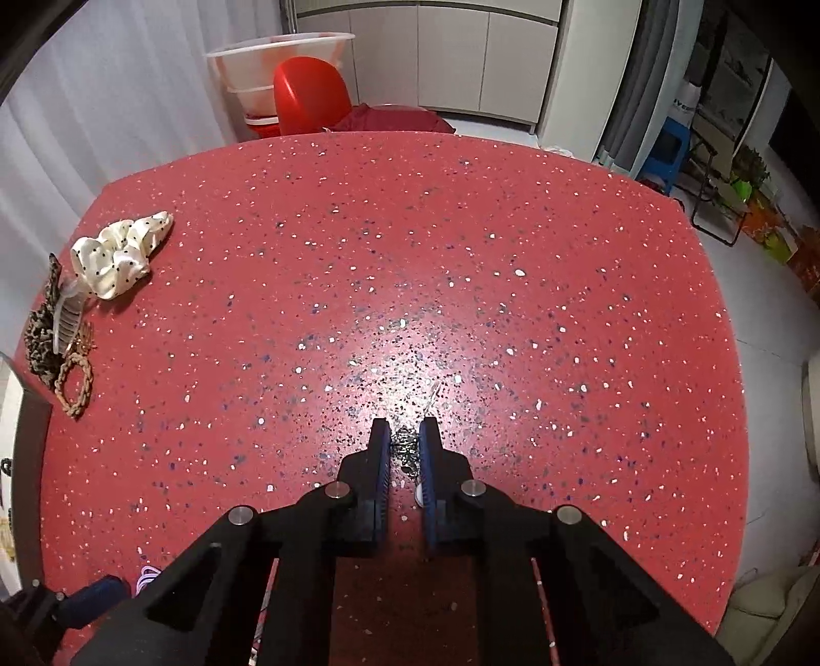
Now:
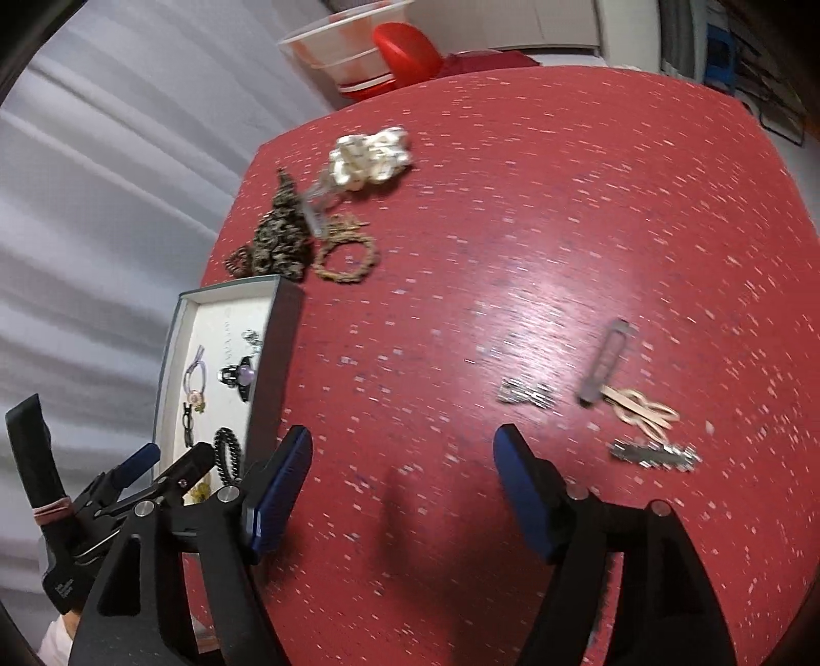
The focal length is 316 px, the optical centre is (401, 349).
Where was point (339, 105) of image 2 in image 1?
[239, 136]
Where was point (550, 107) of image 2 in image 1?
[350, 200]
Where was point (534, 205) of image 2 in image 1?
[224, 385]
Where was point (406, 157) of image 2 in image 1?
[143, 265]
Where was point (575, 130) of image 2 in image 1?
[358, 246]
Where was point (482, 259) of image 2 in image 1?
[152, 450]
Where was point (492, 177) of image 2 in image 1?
[202, 321]
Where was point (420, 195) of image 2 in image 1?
[137, 327]
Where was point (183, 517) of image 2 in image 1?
on the gripper
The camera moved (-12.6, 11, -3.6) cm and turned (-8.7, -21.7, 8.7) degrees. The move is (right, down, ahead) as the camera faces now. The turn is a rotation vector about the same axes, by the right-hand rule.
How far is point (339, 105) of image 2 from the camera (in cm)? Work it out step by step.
In image 1: (239, 136)
Lens distortion: too large to triangulate
Depth by eye ≈ 87.4 cm
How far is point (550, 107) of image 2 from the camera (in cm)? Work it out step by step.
In image 1: (350, 200)
Lens distortion: too large to triangulate
Depth by eye ≈ 21.3 cm
